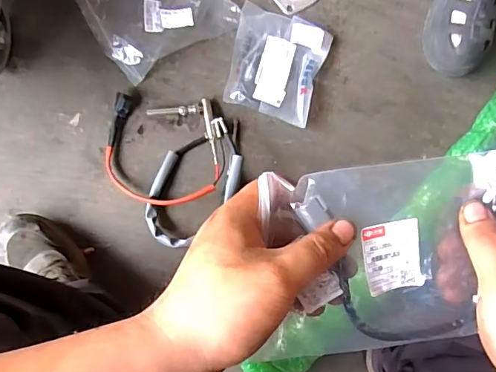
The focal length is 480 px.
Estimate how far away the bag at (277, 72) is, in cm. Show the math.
Endpoints: (297, 17), (267, 115)
True size ≈ 16.8 cm
Apparent size = √((297 - 267)² + (115 - 17)²) = 102 px
Distance from the camera = focal length × true size / apparent size = 480 × 16.8 / 102 = 79.1 cm
